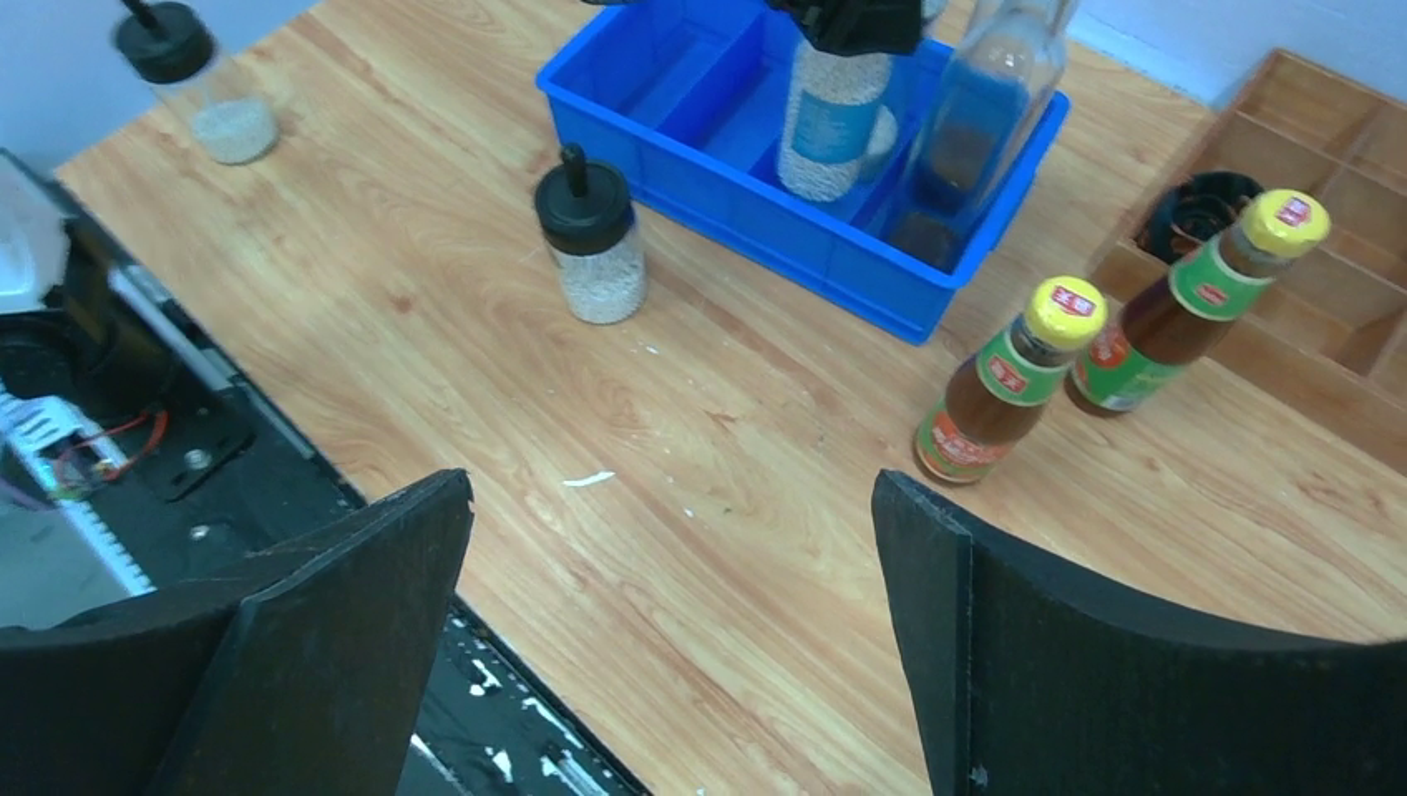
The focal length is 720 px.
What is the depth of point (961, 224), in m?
0.474
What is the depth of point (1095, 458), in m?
0.483
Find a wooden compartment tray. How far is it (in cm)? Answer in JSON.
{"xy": [1341, 128], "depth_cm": 57.5}
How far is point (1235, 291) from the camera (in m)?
0.363
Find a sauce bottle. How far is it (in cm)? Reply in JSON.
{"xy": [1004, 385], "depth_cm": 35.8}
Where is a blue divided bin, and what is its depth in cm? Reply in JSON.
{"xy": [666, 78], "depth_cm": 64.0}
